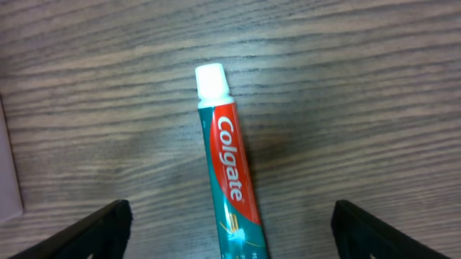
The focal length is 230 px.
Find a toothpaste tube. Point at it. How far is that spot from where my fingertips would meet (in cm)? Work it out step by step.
Where the fingertips would meet: at (227, 214), depth ≈ 9.5 cm
Toothpaste tube: at (240, 236), depth ≈ 12.7 cm
Ahead = object depth − fingertip depth = 12.7 − 9.5 = 3.2 cm
Right of the fingertips ≈ 0.7 cm
Down from the fingertips ≈ 2.4 cm
Straight-line distance = √(ahead² + right² + down²) = √(3.2² + 0.7² + 2.4²) = 4.1 cm
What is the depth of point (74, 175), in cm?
15.2
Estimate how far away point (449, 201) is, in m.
0.140
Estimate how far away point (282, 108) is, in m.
0.142
